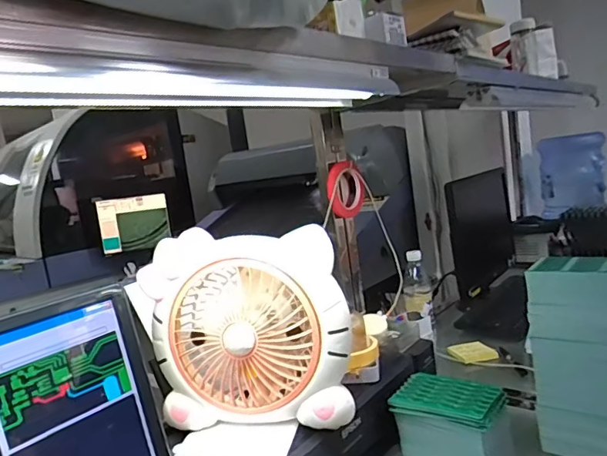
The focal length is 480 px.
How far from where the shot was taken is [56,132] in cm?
256.5

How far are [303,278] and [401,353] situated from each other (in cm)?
31.1

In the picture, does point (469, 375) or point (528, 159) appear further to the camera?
point (528, 159)

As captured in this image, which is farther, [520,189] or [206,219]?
[206,219]

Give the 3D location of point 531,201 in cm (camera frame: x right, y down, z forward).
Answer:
(88.3, -10.3, 186.7)

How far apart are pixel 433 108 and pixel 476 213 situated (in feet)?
2.245

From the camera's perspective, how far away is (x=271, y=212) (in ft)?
8.118

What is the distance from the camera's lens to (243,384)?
0.606 m

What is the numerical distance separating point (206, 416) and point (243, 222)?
1.962 metres

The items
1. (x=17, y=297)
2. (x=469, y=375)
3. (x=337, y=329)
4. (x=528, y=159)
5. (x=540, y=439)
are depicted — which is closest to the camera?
(x=337, y=329)

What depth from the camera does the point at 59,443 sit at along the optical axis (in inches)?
30.42

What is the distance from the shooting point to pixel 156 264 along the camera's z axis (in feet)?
2.064

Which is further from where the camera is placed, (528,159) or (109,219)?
(109,219)

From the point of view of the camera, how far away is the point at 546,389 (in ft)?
2.180

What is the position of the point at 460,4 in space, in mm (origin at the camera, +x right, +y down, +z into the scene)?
(337, -481, 1035)

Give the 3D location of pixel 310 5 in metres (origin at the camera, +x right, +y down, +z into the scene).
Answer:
(0.006, -0.191, 0.411)

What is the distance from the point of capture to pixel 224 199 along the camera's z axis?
8.399 ft

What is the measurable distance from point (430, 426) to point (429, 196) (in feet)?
4.251

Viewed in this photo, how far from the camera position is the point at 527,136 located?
70.69 inches

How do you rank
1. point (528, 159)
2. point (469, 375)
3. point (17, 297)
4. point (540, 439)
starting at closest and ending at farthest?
point (540, 439) → point (469, 375) → point (528, 159) → point (17, 297)

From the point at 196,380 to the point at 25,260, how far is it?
7.024ft

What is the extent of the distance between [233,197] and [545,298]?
2.014m

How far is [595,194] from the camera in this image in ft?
5.709
